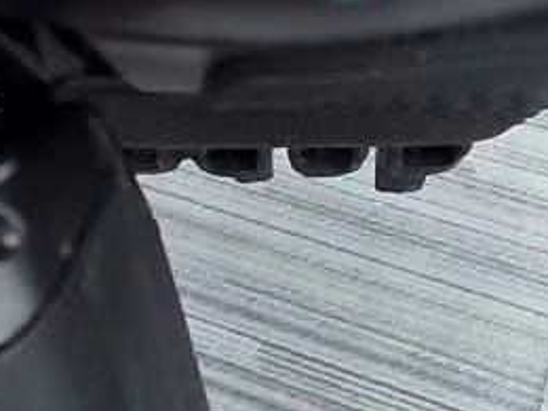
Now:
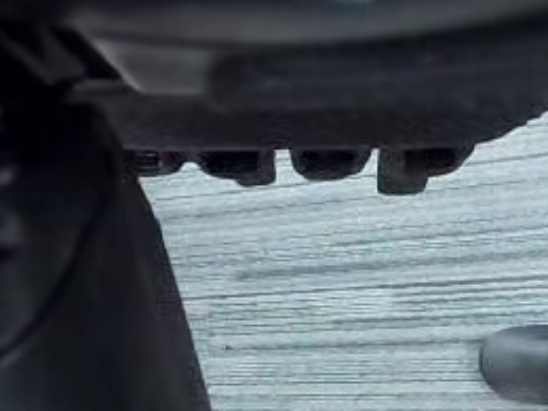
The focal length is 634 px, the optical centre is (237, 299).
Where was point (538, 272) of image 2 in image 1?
[390, 382]
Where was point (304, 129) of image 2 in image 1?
on the gripper
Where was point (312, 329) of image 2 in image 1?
hidden
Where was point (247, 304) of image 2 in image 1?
hidden
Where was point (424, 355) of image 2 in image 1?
out of view
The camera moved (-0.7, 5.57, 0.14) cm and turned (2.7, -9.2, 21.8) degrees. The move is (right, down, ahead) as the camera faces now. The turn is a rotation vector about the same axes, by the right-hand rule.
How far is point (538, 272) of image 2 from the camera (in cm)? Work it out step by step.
Match in image 1: (390, 382)
Lens distortion: small
With the camera's turn undone = (390, 382) rotated by (-2.7, 9.2, -21.8) degrees = (529, 331)
Parallax in y = 331 - 272 = 59 px
Pixels from centre = 331 - 299 = 32 px
Depth = (focal length · move down - pixels from centre · move ahead) / parallax = (634 · 5.57 - 32 · 0.14) / 59 = (3531.38 - 4.48) / 59 = 3526.9 / 59 = 59.8 cm
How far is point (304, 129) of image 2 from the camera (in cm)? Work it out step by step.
Match in image 1: it moves with the camera, so can't triangulate
Depth by eye ≈ 7.3 cm
